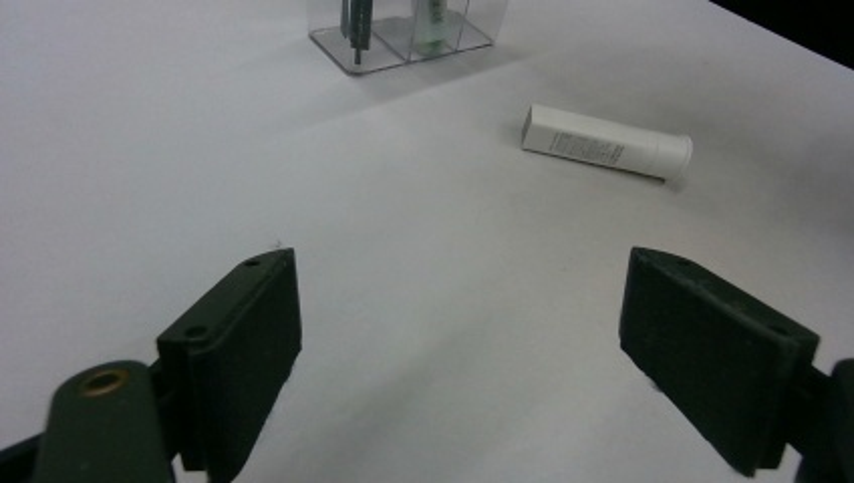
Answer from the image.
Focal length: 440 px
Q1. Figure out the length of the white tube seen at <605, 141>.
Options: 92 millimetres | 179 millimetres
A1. 92 millimetres

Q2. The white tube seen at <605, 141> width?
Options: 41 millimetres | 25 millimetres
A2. 25 millimetres

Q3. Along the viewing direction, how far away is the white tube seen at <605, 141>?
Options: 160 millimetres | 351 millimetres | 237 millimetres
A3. 237 millimetres

